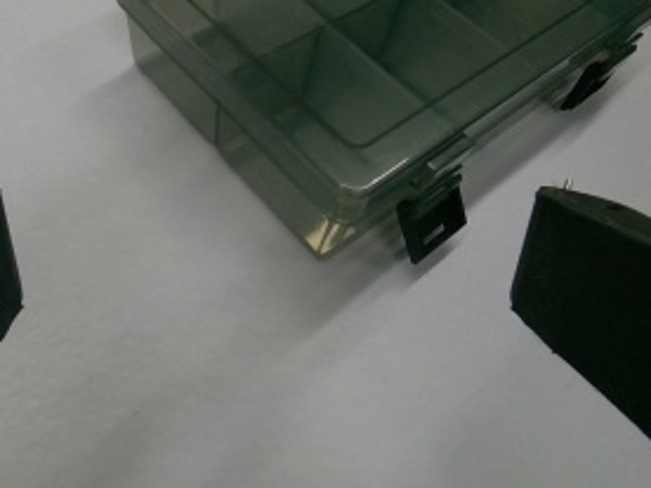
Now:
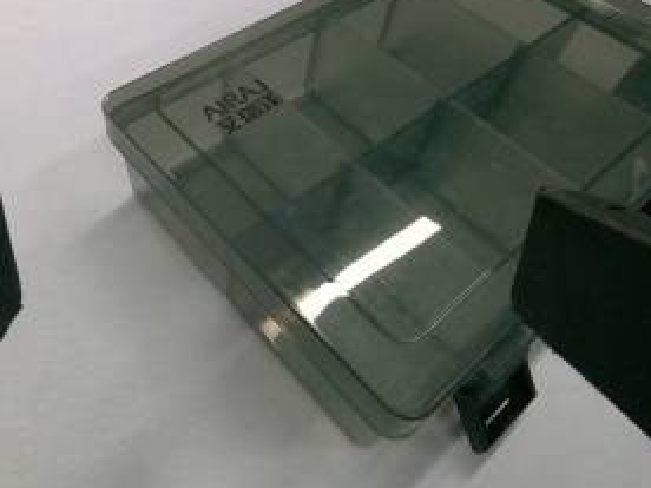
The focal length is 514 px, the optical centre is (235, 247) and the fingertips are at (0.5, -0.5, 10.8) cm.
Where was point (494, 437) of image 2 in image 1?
[428, 250]
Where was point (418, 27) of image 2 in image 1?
out of view
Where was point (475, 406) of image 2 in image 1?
[414, 218]
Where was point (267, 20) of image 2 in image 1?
out of view
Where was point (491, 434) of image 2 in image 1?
[427, 249]
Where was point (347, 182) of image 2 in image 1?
[321, 39]
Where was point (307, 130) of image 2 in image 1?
out of view
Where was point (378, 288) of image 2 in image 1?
[341, 111]
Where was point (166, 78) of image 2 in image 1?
out of view
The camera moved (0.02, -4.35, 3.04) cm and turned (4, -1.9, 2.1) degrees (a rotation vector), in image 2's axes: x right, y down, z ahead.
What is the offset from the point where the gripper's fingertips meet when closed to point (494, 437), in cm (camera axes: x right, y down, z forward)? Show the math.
Same point in image 1: (428, 250)
Lens distortion: small
With the camera's turn undone = (428, 250) rotated by (-4, 1.9, -2.1) degrees = (449, 279)
Disparity in y = 279 − 437 = -158 px
Pixels from centre = 279 − 247 = 32 px
Depth = (focal length × move down − pixels from centre × move ahead) ÷ disparity = (514 × (-4.35) − 32 × 3.04) ÷ (-158) = (-2235.9 − 97.28) ÷ (-158) = -2333.18 ÷ (-158) = 14.8 cm
Right of the camera = (x − centre x) × depth ÷ focal length = (494 − 235) × 14.8 ÷ 514 = 7.5 cm
Down from the camera = (y − centre y) × depth ÷ focal length = (437 − 247) × 14.8 ÷ 514 = 5.5 cm
Offset = (right, down, depth) − fingertips = (7.5, 5.5, 14.8) − (0.5, -0.5, 10.8) = (7.0, 6.0, 4.0) cm
Between the fingers? no
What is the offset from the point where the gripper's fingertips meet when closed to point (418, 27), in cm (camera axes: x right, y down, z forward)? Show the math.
Same point in image 1: out of view, so can't triangulate
Depth by eye ≈ 22.9 cm
Right of the camera = (x − centre x) × depth ÷ focal length = (418 − 235) × 22.9 ÷ 514 = 8.2 cm
Down from the camera = (y − centre y) × depth ÷ focal length = (27 − 247) × 22.9 ÷ 514 = -9.8 cm
Offset = (right, down, depth) − fingertips = (8.2, -9.8, 22.9) − (0.5, -0.5, 10.8) = (7.7, -9.3, 12.1) cm
Between the fingers? no
